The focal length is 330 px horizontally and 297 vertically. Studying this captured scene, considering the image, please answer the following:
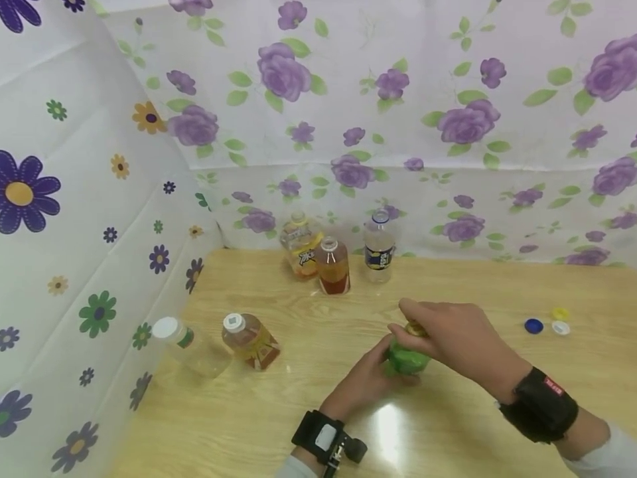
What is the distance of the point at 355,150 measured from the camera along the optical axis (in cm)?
57.5

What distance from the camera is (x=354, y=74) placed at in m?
0.473

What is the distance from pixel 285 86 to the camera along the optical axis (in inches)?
19.77

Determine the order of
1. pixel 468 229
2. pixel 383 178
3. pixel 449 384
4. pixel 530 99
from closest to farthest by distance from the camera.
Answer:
pixel 530 99 < pixel 449 384 < pixel 383 178 < pixel 468 229

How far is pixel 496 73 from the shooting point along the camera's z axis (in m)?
0.434

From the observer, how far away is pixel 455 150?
1.773 feet

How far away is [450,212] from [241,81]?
465 millimetres

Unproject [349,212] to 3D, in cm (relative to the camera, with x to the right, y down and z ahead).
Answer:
(6.7, -6.3, 69.3)

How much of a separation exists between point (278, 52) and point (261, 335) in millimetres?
486

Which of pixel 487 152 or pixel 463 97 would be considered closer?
pixel 463 97

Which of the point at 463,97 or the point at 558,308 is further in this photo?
the point at 558,308

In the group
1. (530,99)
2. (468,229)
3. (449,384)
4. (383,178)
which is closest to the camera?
(530,99)

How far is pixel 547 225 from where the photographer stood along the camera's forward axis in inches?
24.72

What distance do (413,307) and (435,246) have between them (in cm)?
37.3

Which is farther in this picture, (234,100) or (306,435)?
(234,100)

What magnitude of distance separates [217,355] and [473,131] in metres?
0.652

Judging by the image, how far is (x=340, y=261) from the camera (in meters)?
0.637

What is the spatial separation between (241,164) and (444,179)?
380mm

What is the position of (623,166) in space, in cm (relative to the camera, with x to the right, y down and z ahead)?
(51.0, -13.5, 51.9)

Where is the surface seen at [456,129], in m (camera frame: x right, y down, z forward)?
(0.220, -0.192, 0.508)

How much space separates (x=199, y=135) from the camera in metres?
0.571

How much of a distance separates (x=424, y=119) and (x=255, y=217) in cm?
42.0

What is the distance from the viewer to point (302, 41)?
1.483ft
